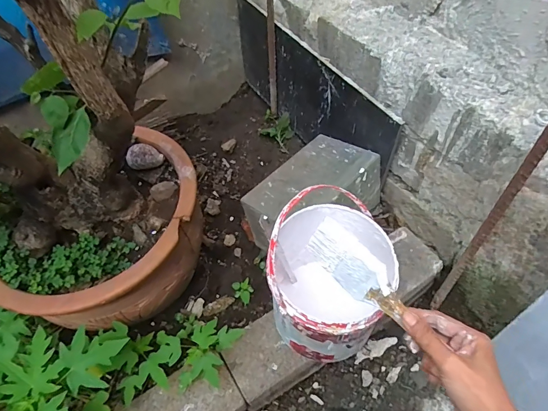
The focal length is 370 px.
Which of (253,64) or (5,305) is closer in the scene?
(5,305)

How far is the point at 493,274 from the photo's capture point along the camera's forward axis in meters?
0.618

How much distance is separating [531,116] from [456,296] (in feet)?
1.186

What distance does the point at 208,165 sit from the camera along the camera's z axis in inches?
38.89

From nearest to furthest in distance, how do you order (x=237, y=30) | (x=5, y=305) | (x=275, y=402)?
1. (x=5, y=305)
2. (x=275, y=402)
3. (x=237, y=30)

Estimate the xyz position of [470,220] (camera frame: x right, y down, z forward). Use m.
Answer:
(0.340, 0.027, 0.643)

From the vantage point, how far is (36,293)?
1.767ft

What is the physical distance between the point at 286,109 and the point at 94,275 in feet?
2.186

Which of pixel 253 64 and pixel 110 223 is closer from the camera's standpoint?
pixel 110 223

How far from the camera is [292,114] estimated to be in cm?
99.4

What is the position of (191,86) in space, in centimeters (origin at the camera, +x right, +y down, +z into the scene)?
(-24.1, -34.6, 108.0)

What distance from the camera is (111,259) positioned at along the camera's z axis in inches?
23.00

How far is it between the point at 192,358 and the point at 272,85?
2.336 feet

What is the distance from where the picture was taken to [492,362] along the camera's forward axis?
0.338 m

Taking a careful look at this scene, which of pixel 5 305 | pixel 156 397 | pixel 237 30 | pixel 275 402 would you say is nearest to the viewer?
pixel 5 305

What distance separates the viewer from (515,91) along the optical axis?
0.545 metres

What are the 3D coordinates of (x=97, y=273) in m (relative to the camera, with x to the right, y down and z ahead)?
(-0.268, 0.103, 0.562)

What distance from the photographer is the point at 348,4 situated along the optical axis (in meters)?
0.767

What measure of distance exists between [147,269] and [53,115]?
243mm

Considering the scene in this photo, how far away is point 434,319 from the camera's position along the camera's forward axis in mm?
383

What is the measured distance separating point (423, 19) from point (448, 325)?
1.749ft

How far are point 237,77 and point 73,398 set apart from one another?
932mm

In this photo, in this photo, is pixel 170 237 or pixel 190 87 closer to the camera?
pixel 170 237
